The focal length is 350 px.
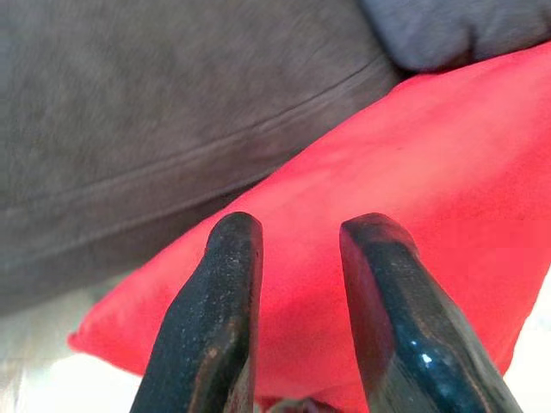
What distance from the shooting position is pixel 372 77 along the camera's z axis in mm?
234

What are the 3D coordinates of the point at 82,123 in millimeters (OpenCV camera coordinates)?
(-103, -44, 183)

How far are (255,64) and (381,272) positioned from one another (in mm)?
174

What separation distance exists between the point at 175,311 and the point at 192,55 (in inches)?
6.73

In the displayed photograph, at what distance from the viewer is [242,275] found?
0.067 metres

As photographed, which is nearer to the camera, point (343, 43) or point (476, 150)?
point (476, 150)

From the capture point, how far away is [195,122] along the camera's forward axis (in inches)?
8.03

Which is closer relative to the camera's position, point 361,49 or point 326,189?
point 326,189

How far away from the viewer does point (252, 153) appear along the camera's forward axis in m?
0.225

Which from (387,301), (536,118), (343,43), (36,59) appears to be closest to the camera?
(387,301)

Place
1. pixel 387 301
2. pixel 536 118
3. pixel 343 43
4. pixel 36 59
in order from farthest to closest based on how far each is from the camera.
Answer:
pixel 343 43 → pixel 536 118 → pixel 36 59 → pixel 387 301

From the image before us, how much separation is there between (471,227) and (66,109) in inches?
8.91

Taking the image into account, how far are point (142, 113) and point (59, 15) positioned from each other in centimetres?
5.8

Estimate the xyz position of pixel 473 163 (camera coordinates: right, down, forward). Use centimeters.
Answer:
(10.5, -2.3, 18.8)

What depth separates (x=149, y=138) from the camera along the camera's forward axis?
19.8 centimetres

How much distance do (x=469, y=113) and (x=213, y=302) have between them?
0.198m

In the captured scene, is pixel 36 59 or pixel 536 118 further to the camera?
pixel 536 118

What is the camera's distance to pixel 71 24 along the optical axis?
6.88 inches

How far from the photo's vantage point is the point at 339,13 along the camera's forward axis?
0.741 feet

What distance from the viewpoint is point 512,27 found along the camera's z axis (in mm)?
190

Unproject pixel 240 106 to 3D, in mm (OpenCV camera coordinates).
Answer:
(-23, -60, 210)

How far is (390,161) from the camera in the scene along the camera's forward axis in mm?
189

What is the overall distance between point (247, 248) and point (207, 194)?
15.9 centimetres
